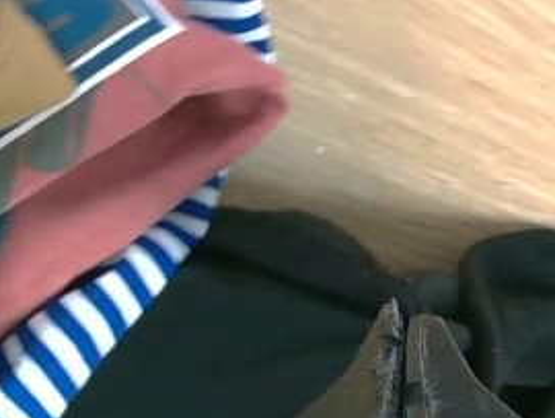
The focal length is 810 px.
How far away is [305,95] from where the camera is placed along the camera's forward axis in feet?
1.125

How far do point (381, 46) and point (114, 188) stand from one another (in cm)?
17.8

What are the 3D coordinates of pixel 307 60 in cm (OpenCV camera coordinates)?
(1.3, -6.2, 34.0)

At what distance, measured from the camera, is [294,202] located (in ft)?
1.151

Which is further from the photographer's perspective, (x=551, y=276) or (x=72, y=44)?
(x=551, y=276)

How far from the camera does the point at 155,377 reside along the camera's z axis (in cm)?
33.7

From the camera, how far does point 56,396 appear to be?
0.226 metres

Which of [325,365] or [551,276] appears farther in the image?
[551,276]

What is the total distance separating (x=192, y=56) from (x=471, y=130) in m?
0.216

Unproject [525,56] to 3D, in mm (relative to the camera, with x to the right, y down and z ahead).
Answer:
(123, -77, 391)

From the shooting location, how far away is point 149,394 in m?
0.337

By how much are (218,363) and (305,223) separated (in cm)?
6.9

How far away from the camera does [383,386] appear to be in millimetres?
100

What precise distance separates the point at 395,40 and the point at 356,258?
9.9 centimetres

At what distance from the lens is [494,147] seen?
39.3cm

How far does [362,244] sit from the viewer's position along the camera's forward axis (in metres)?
0.369

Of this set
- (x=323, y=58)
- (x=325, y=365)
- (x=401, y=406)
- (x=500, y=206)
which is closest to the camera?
(x=401, y=406)

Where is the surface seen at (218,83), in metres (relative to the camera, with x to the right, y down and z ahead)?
(-0.014, -0.031, 0.207)

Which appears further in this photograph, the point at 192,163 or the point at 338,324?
the point at 338,324

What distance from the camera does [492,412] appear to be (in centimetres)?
8.9

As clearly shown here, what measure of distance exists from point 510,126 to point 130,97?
0.809 ft

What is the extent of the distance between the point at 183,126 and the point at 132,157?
0.015 metres

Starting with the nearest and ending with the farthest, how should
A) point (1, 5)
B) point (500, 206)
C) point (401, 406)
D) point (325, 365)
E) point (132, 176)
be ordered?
point (401, 406)
point (1, 5)
point (132, 176)
point (325, 365)
point (500, 206)
